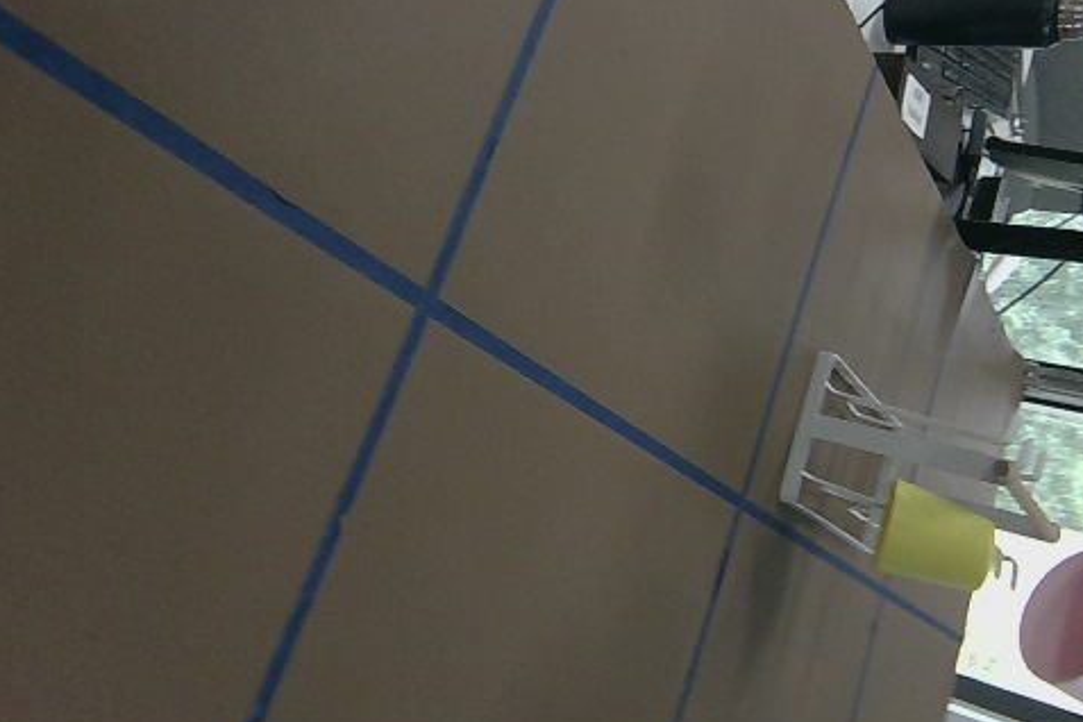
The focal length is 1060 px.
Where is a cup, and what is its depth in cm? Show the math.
Pixel: (936, 541)
Opposite edges: (883, 524), (993, 552)
Size in the image = sqrt((993 - 883)^2 + (552 - 524)^2) = 114 px
Physical size ≈ 8.6 cm
Depth = focal length * physical size / size in the image = 1060 * 8.6 / 114 = 80.0 cm
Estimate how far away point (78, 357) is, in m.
0.358
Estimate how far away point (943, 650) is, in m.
1.361
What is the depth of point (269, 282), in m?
0.419
